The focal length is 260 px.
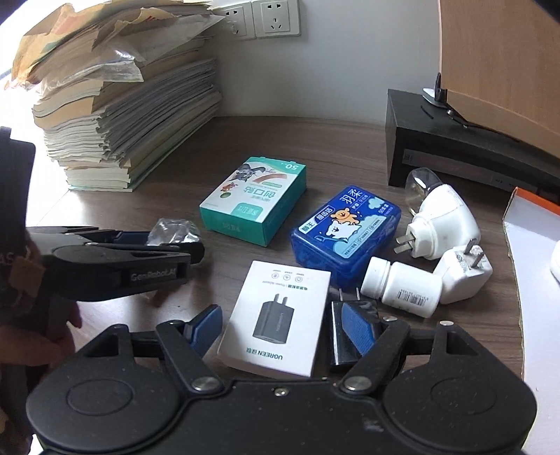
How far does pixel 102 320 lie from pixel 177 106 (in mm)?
351

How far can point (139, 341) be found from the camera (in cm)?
7.9

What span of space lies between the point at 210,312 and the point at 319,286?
80mm

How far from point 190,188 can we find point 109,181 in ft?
0.501

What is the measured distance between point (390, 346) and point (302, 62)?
1.577ft

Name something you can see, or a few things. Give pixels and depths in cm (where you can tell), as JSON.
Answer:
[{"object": "black charger plug", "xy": [339, 335]}, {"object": "blue box", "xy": [346, 230], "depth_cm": 19.7}, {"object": "green plaster box", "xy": [253, 199], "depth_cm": 23.4}, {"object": "black stand", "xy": [455, 150]}, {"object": "white UGREEN charger box", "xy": [276, 315], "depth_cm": 15.9}, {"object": "white pill bottle", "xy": [402, 286], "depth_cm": 16.2}]

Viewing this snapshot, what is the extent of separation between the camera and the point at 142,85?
283 millimetres

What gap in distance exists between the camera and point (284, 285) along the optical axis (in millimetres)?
174

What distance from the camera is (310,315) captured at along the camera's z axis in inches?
6.19

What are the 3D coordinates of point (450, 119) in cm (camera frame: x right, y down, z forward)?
(21.9, -16.3, 25.7)

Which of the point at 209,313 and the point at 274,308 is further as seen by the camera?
the point at 274,308

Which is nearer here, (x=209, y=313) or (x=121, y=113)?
(x=209, y=313)

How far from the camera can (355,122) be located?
0.429 meters

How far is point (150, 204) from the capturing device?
30.2cm

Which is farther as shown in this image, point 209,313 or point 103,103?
point 103,103

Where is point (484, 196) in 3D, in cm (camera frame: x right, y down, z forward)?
(26.8, -6.4, 26.3)

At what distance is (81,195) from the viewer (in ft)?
1.163

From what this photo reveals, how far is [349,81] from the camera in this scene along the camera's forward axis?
38.8cm
